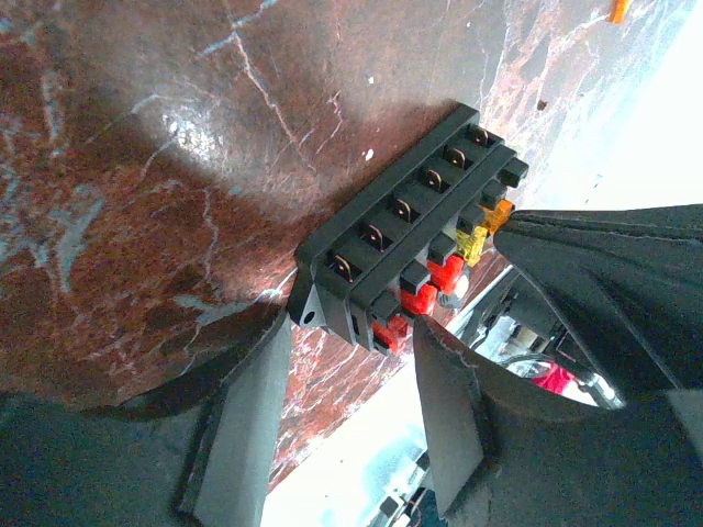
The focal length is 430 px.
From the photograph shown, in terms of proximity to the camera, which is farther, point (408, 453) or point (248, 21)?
point (408, 453)

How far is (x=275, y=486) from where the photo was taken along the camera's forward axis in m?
0.247

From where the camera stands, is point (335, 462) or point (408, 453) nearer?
point (335, 462)

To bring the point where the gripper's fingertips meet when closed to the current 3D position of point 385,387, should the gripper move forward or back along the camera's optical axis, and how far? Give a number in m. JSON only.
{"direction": "forward", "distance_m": 0.169}

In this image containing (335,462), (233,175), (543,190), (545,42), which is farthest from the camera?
(543,190)

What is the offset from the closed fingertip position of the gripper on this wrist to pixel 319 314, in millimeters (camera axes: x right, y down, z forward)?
(-6, -1, 1)

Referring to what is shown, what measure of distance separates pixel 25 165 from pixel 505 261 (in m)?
0.413

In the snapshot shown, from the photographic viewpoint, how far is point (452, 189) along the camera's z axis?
0.148 meters

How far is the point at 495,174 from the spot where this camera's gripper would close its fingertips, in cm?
7.7

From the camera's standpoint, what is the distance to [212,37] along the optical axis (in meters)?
0.076

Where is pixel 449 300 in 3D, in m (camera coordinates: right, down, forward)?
(0.052, 0.019, 0.229)

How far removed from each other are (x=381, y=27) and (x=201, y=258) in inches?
2.89

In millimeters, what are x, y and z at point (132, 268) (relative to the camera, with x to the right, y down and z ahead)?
(-46, 1, 90)

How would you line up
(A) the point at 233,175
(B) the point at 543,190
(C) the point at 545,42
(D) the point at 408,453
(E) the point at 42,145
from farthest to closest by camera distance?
(D) the point at 408,453, (B) the point at 543,190, (C) the point at 545,42, (A) the point at 233,175, (E) the point at 42,145

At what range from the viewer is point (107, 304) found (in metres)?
0.090

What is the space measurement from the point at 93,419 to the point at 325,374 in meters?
0.173

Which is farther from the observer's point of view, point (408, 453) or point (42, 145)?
point (408, 453)

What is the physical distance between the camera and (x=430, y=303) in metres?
0.144

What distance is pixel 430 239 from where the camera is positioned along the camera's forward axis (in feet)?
0.455

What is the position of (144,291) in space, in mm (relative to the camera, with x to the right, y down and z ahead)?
(-47, 6, 96)

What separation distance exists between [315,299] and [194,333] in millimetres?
40

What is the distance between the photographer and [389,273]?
13.2 centimetres

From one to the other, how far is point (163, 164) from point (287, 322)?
0.071 m

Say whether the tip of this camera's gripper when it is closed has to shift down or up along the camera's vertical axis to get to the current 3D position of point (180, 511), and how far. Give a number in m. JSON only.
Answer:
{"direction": "down", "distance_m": 0.019}

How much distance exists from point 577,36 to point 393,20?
0.555 ft

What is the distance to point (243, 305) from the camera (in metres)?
0.128

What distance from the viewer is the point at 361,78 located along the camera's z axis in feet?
0.372
